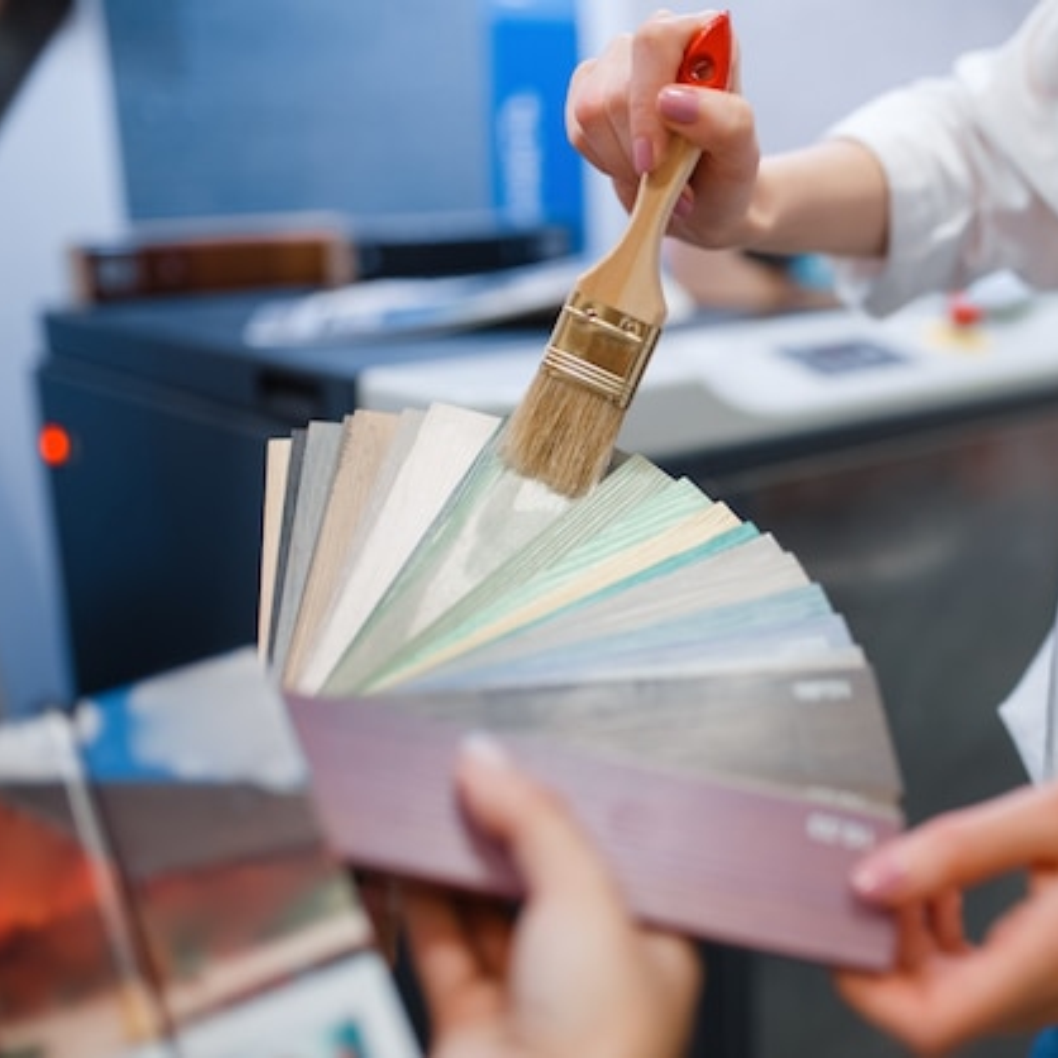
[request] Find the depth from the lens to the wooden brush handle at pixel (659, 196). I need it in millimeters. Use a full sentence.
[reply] The distance between the lens and the wooden brush handle at pixel (659, 196) is 843 millimeters.
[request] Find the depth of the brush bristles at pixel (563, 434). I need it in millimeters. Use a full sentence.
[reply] The distance between the lens and the brush bristles at pixel (563, 434) is 805 millimeters.
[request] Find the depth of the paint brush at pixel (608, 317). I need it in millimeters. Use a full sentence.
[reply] The distance between the lens and the paint brush at pixel (608, 317) is 823 millimeters.
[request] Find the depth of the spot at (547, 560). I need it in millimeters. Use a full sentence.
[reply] The distance between the lens and the spot at (547, 560) is 753 millimeters.
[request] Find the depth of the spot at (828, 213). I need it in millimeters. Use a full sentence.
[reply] The distance between the lens and the spot at (828, 213) is 1012 millimeters.
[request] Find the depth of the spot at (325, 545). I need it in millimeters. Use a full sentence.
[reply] The distance between the lens and the spot at (325, 545) is 742 millimeters.
